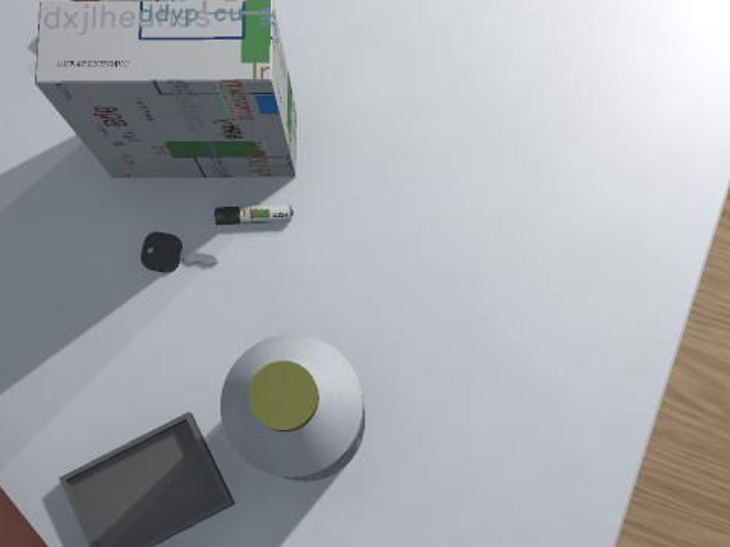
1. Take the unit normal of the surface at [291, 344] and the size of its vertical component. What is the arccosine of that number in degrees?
approximately 56 deg
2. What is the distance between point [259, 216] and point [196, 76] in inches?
approximately 6 inches
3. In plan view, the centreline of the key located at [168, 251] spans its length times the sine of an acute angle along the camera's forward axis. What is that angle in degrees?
approximately 10 deg
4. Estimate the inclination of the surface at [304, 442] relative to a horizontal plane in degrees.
approximately 56 deg
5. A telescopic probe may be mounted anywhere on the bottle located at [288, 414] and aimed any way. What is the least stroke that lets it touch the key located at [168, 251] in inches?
approximately 3 inches
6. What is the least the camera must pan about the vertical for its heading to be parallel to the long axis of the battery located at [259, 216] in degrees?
approximately 89 deg
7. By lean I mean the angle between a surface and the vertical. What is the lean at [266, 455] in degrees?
approximately 34 deg
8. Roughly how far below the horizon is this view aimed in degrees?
approximately 79 deg
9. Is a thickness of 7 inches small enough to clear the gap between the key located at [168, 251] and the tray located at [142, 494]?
no
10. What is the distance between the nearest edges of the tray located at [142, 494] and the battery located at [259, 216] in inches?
approximately 4 inches
